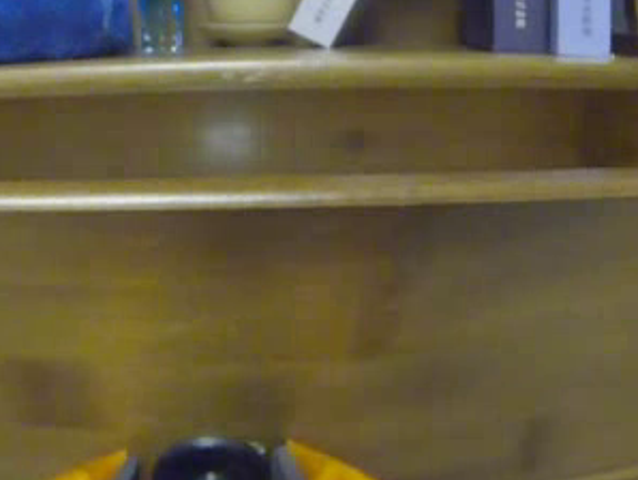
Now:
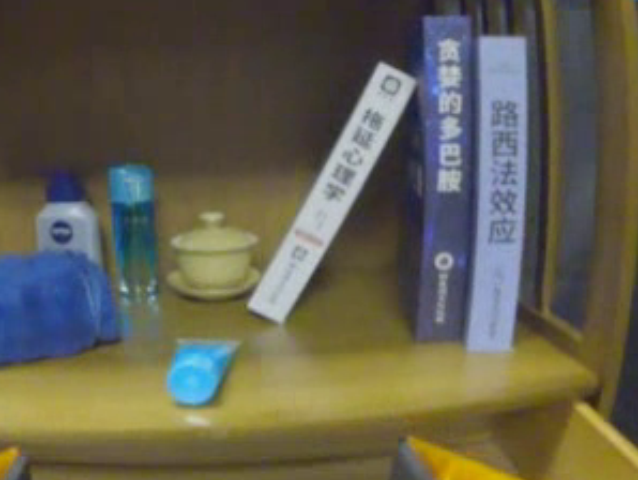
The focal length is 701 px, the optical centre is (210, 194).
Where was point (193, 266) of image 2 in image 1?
[223, 1]
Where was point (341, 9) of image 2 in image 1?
out of view
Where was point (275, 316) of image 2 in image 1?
[320, 37]
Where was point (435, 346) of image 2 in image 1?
[518, 54]
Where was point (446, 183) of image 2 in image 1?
out of view
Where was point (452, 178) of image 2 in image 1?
out of view
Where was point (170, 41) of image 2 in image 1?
out of view
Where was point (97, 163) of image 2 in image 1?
out of view
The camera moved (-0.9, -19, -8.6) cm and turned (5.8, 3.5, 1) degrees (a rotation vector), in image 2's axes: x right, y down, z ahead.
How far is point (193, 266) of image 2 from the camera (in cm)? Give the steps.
Match in image 1: (223, 1)
Lens distortion: too large to triangulate
Depth ~ 64.0 cm
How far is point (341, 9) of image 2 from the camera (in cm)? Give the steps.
Match in image 1: out of view, so can't triangulate
Depth ~ 71.3 cm
